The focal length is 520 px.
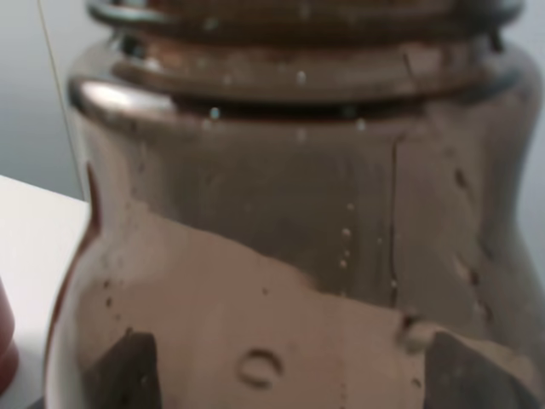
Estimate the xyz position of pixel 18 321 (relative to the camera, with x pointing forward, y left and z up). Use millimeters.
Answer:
(315, 154, -70)

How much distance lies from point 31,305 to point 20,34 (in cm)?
31.0

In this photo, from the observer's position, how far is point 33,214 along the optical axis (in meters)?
0.404

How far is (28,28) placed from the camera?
0.504 metres

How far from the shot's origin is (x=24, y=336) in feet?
1.003

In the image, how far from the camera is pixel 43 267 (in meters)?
0.354

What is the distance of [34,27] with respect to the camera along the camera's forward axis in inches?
19.69

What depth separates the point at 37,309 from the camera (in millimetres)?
323

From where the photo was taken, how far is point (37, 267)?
35.5cm

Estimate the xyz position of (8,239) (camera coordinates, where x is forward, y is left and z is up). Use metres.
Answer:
(0.380, 0.192, -0.024)

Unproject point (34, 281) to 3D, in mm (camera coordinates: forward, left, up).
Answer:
(343, 157, -50)

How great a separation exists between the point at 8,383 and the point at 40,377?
0.015 metres

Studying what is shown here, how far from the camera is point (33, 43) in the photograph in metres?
0.508

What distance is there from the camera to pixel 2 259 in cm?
36.1
